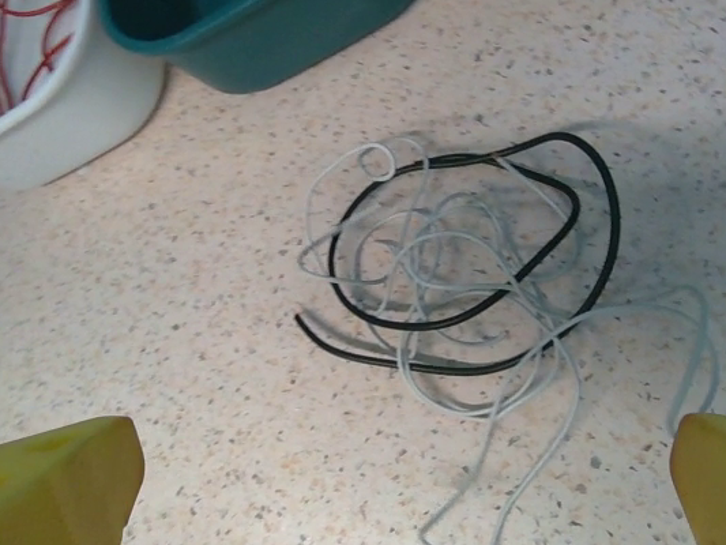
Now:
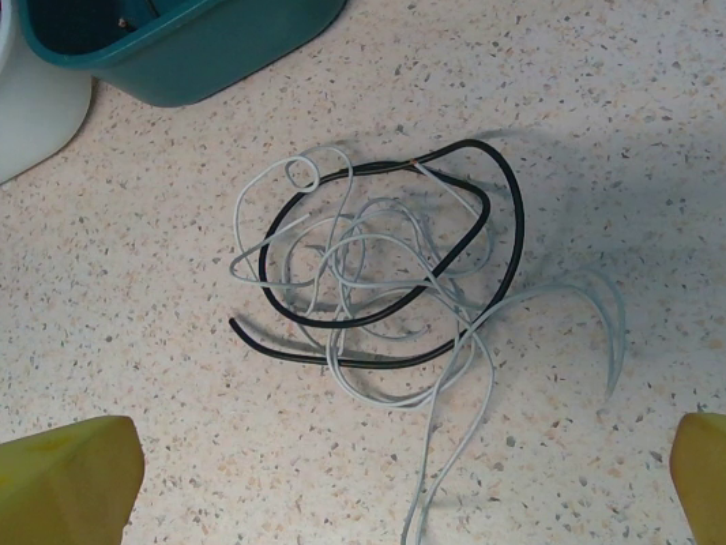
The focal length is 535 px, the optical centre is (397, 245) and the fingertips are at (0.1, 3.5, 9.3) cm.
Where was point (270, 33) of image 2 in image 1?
[344, 17]
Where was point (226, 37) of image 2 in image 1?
[300, 21]
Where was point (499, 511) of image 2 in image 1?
[580, 537]
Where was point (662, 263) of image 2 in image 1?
out of view
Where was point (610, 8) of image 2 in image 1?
out of view
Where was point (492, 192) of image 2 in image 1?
[581, 190]
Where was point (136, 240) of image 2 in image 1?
[204, 228]
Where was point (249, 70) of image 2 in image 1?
[321, 55]
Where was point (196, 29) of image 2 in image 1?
[271, 12]
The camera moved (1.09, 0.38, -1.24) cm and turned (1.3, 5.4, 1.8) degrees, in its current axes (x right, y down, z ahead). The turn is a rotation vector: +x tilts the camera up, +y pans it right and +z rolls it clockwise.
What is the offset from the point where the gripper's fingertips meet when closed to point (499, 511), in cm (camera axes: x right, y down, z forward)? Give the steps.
Same point in image 1: (580, 537)
Lens distortion: small
Without the rotation = (580, 537) rotated by (-1.3, -5.4, -1.8) degrees = (536, 539)
Parallax in x = 536 - 499 = 37 px
Pixels from centre = 536 - 397 = 139 px
Depth = (focal length · move right - pixels from centre · move ahead) / parallax = (535 · 1.09 - 139 · (-1.24)) / 37 = (583.15 - (-172.36)) / 37 = 755.51 / 37 = 20.4 cm
Right of the camera = (x - centre x) · depth / focal length = (499 - 397) · 20.4 / 535 = 3.9 cm
Down from the camera = (y - centre y) · depth / focal length = (511 - 245) · 20.4 / 535 = 10.1 cm
Offset = (right, down, depth) - fingertips = (3.9, 10.1, 20.4) - (0.1, 3.5, 9.3) = (3.8, 6.6, 11.1) cm
Would closing now pinch that exact spot? no
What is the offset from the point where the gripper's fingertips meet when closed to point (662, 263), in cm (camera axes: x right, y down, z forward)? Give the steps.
Same point in image 1: out of view, so can't triangulate
Estimated depth ≈ 20.1 cm
Right of the camera = (x - centre x) · depth / focal length = (662 - 397) · 20.1 / 535 = 10.0 cm
Down from the camera = (y - centre y) · depth / focal length = (263 - 245) · 20.1 / 535 = 0.7 cm
Offset = (right, down, depth) - fingertips = (10.0, 0.7, 20.1) - (0.1, 3.5, 9.3) = (9.9, -2.8, 10.8) cm
Would closing now pinch that exact spot? no
